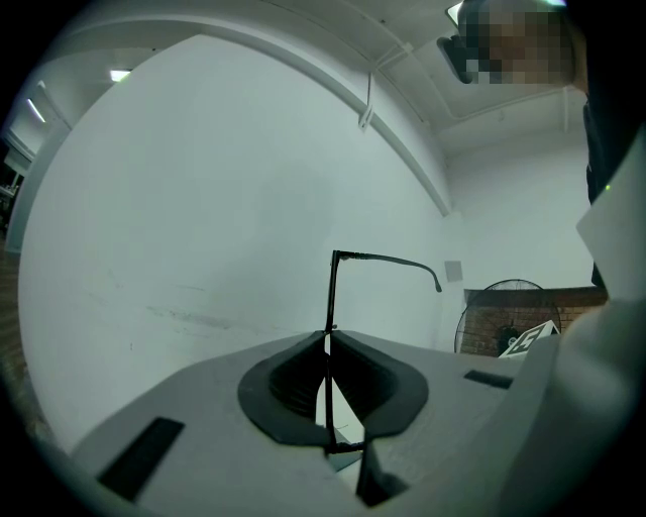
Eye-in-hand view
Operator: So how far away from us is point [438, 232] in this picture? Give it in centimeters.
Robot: 113.9
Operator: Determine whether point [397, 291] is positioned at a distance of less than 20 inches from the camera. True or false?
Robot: false
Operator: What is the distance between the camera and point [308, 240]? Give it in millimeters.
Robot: 454
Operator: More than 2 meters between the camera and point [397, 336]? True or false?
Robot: false
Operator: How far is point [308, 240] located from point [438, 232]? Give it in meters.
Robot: 1.264
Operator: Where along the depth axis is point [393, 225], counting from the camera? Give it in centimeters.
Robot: 71.3
